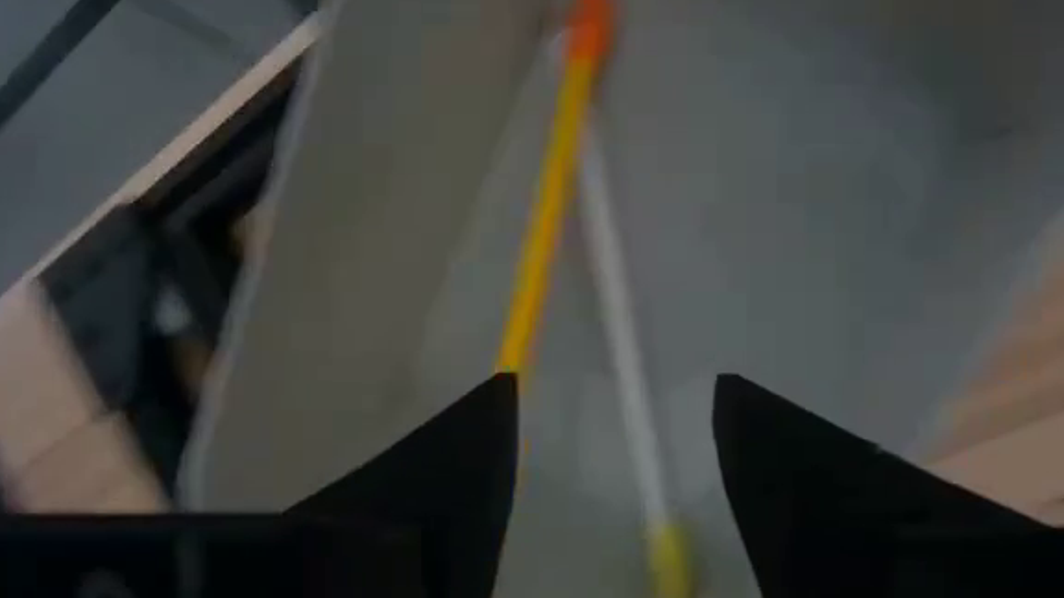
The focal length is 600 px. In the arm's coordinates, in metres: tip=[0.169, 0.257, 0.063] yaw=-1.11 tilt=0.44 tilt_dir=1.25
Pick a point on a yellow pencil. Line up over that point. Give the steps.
Yellow pencil: at (540, 207)
Spot straight below the gripper: (686, 356)
Gap right in the picture ≈ -0.044 m
Gap up in the picture ≈ 0.045 m
Picture right, in the arm's axes = (cos(yaw), sin(yaw)) = (cos(-1.11), sin(-1.11)) = (0.445, -0.896)
Picture up, in the arm's axes = (-sin(yaw), cos(yaw)) = (0.896, 0.445)
Move = gap right × picture right + gap up × picture up = -0.044 × (0.445, -0.896) + 0.045 × (0.896, 0.445) = (0.021, 0.059) m
New position = tip + move = (0.169, 0.257) + (0.021, 0.059) = (0.190, 0.316) m
Distance to move = √(0.021² + 0.059²) = 0.063 m
Lined up to begin with (within 0.02 m)? 0.063 ≥ 0.02, so no
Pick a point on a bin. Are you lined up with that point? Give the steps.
Bin: at (348, 244)
Spot straight below the gripper: (686, 356)
Gap right in the picture ≈ -0.083 m
Gap up in the picture ≈ 0.032 m
Picture right, in the arm's axes = (cos(yaw), sin(yaw)) = (cos(-1.11), sin(-1.11)) = (0.445, -0.896)
Picture up, in the arm's axes = (-sin(yaw), cos(yaw)) = (0.896, 0.445)
Move = gap right × picture right + gap up × picture up = -0.083 × (0.445, -0.896) + 0.032 × (0.896, 0.445) = (-0.008, 0.089) m
New position = tip + move = (0.169, 0.257) + (-0.008, 0.089) = (0.161, 0.346) m
Distance to move = √((-0.008)² + 0.089²) = 0.089 m
Lined up (within 0.02 m)? 0.089 ≥ 0.02, so no
